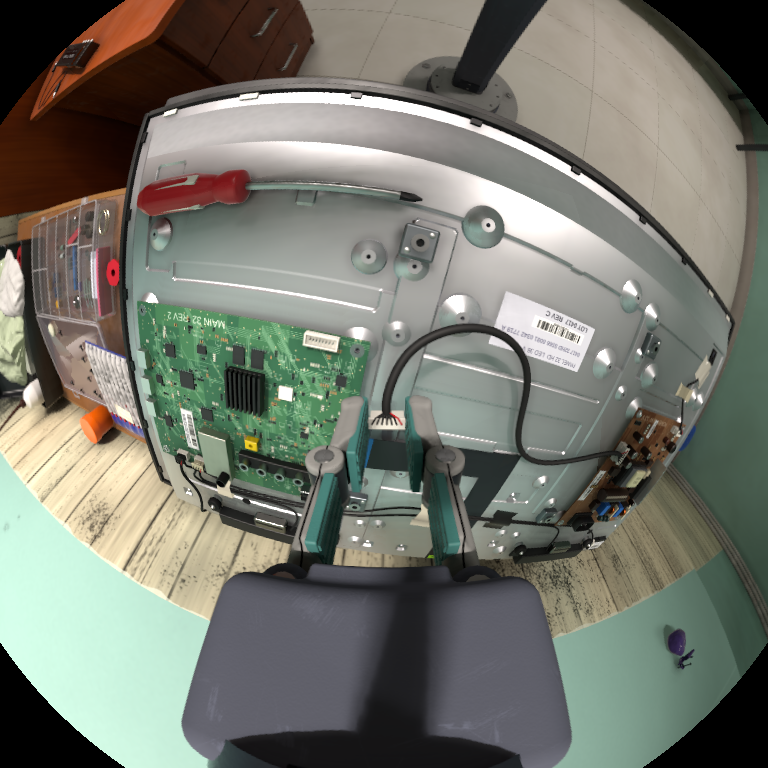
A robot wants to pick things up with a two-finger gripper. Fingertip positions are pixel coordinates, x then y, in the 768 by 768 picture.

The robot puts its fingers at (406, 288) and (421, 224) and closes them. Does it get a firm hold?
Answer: No

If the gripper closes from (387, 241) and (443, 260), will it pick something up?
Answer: Yes

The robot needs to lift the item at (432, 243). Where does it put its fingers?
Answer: [[379, 242], [450, 264]]

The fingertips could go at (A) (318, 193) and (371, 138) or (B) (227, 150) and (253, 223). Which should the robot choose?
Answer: B

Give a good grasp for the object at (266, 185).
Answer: [[254, 221], [265, 156]]

